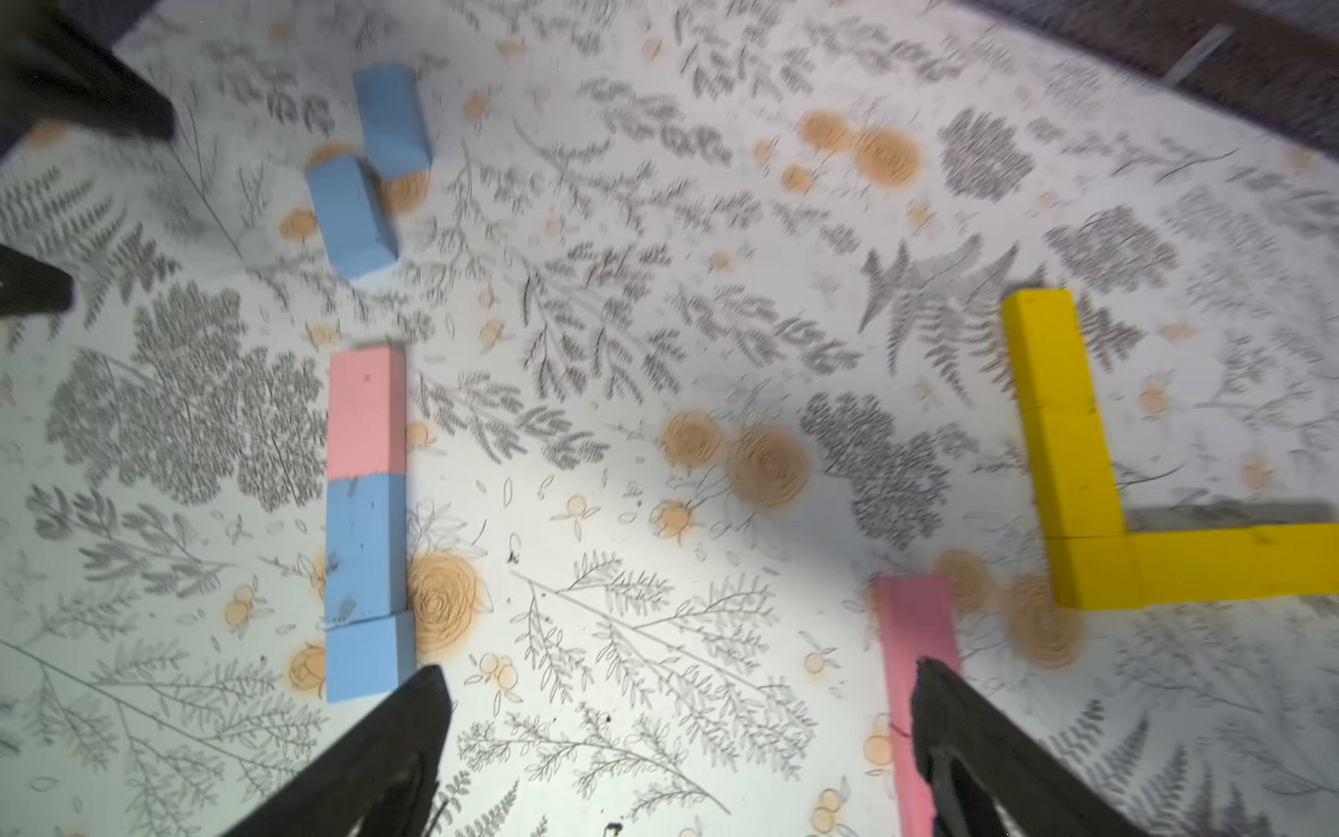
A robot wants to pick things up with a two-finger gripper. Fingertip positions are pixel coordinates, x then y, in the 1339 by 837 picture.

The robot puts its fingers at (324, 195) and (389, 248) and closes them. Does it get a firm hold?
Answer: No

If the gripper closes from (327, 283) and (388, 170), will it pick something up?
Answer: No

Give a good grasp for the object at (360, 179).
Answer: [[310, 239], [402, 204]]

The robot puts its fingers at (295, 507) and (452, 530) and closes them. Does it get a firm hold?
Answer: Yes

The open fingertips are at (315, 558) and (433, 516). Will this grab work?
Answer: Yes

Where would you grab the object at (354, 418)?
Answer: [[320, 520], [427, 501]]

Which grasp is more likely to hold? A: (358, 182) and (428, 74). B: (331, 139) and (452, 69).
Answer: B

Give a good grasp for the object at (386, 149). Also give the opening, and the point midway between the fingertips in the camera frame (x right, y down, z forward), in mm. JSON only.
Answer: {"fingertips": [[352, 135], [442, 112]], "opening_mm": 55, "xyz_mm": [-169, -169, 285]}

